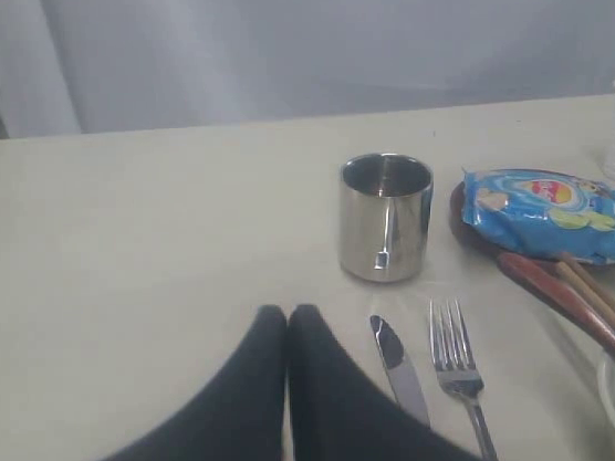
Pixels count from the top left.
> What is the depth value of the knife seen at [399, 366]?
0.351 m.
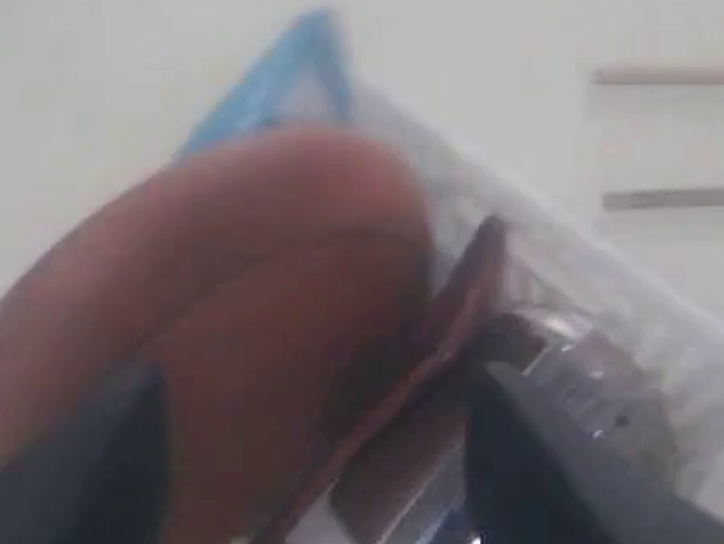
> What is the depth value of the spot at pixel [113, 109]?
0.396 m.
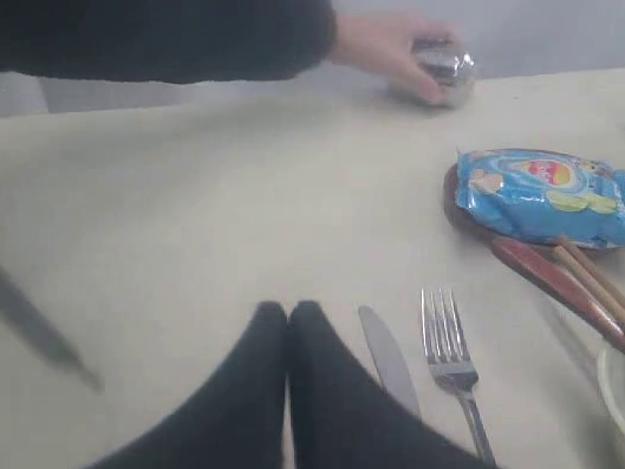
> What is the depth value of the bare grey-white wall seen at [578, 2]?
0.814 m.
